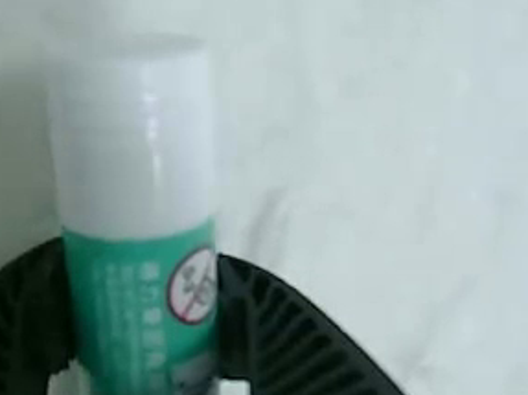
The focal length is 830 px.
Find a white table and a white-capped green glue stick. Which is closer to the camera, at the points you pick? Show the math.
White table: at (510, 21), depth ≈ 15.0 cm
White-capped green glue stick: at (137, 349), depth ≈ 12.0 cm
Compare the depths: 12.0 < 15.0
Closer: white-capped green glue stick
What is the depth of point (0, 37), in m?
0.13
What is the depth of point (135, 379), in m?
0.12
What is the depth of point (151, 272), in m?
0.12
